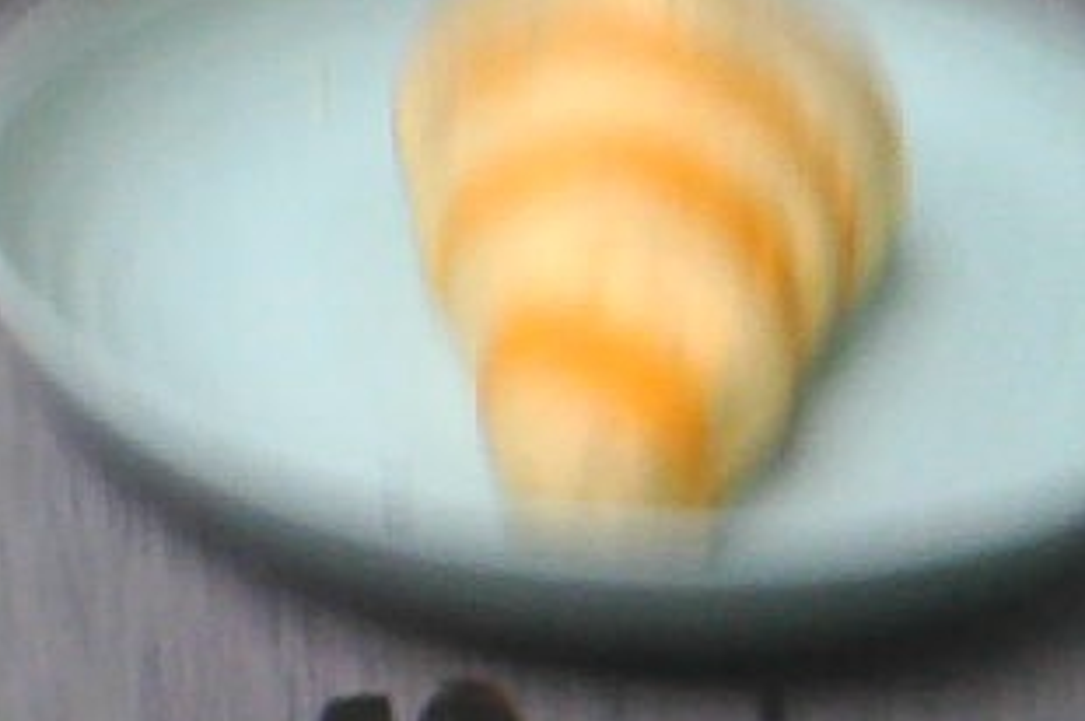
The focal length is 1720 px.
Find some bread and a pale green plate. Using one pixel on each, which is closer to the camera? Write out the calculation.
Bread: at (656, 180), depth ≈ 24.3 cm
Pale green plate: at (183, 197), depth ≈ 30.6 cm
Comparison: 24.3 < 30.6
Closer to the camera: bread
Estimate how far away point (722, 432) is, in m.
0.23
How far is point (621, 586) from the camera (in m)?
0.20
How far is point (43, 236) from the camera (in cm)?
27.6
